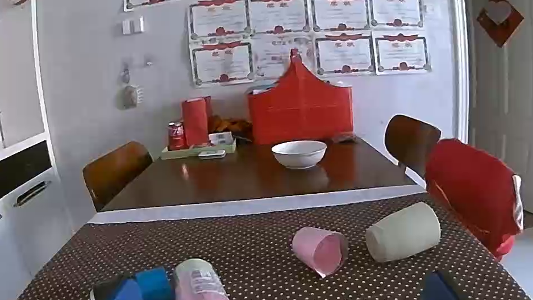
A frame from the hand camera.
**Would a 0.13 m gap between the fingers be too small for the pink cup near [321, 250]? Answer yes or no.**
no

**Must the beige cup near [403, 232] go left or right to be in the horizontal centre of the picture?**
left

**Locate the pink cup near [321, 250] first; is the beige cup near [403, 232] on its left or right side in the image?**
right

